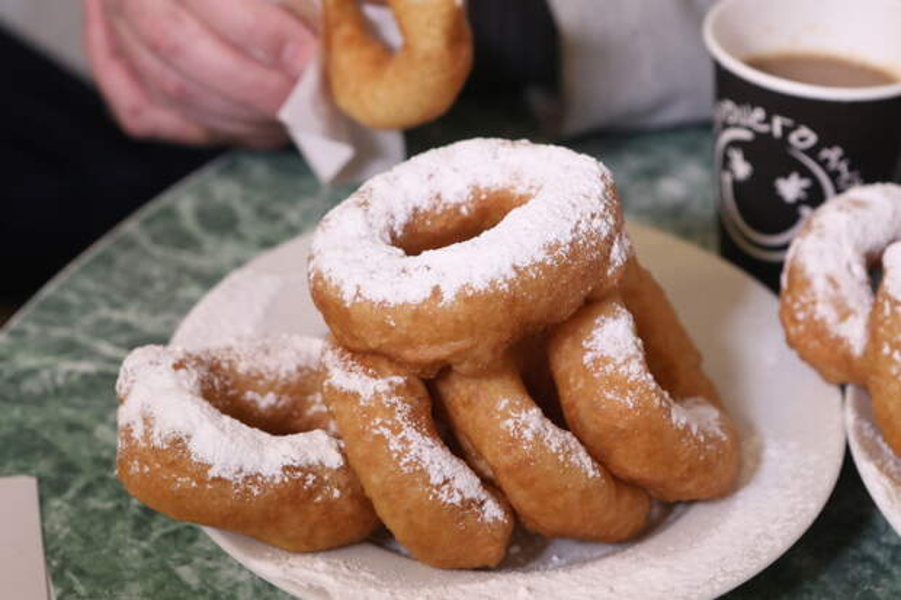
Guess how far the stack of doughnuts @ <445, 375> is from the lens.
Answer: 45.3 cm
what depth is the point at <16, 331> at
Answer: 57.6 cm
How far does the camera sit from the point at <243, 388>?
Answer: 47.6 cm
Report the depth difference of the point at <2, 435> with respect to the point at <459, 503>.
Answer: 9.2 cm
